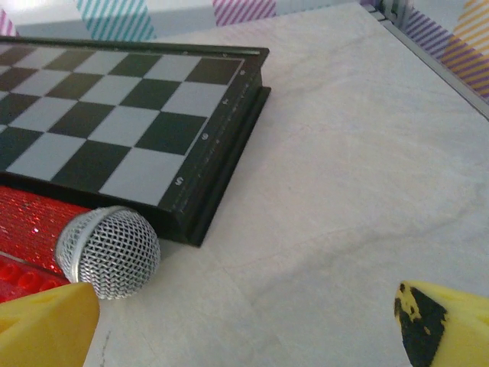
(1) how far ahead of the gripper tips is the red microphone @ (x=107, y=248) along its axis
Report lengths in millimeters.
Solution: 51 millimeters
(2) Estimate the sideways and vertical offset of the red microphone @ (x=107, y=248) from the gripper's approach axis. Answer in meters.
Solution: left 0.068 meters, then down 0.022 meters
